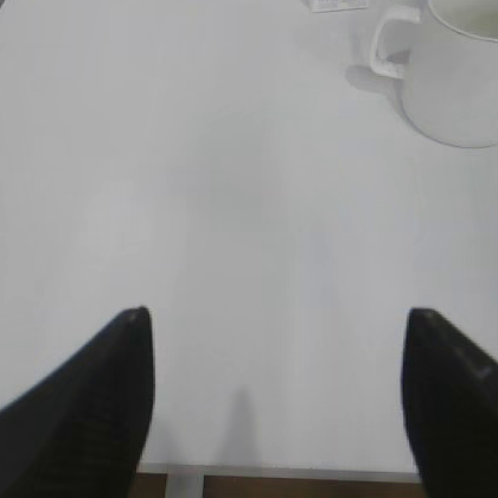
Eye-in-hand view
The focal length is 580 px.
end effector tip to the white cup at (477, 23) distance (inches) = 14.5
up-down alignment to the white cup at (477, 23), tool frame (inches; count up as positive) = 1.5
